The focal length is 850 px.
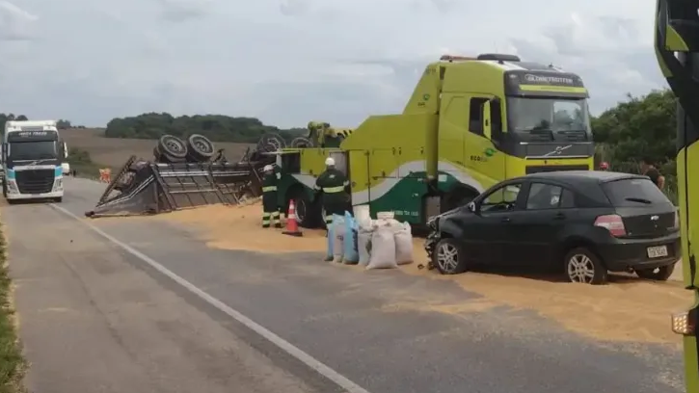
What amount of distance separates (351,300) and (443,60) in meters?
7.97

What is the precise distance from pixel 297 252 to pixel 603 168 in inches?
286

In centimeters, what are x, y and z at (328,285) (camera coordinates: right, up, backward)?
(-29, -127, -1217)

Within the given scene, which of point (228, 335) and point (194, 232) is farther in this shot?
point (194, 232)

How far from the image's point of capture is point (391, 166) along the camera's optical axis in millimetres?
18387

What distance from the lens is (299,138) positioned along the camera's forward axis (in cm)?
2561

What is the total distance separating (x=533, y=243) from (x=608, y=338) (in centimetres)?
348

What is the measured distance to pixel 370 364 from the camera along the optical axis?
24.5 feet

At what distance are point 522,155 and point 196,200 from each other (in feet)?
55.8

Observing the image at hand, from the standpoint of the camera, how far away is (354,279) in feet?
41.5

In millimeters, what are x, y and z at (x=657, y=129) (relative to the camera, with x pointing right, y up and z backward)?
(10713, 2330, -28897)

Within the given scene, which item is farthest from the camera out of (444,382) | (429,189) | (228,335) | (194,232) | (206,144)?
(206,144)

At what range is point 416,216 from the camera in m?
17.7

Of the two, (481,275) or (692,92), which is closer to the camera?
(692,92)

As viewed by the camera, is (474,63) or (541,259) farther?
(474,63)

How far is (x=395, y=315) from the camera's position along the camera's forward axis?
9.67 meters

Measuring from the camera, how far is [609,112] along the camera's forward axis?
3300cm

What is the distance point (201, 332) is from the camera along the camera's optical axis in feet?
30.1

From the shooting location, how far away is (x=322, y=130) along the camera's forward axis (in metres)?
23.4

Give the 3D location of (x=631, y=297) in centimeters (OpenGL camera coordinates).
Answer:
(337, -120, -997)

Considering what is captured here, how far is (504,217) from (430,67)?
6266 millimetres

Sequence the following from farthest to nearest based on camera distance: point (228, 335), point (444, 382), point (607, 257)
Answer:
point (607, 257)
point (228, 335)
point (444, 382)

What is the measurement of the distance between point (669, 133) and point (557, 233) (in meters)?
19.2
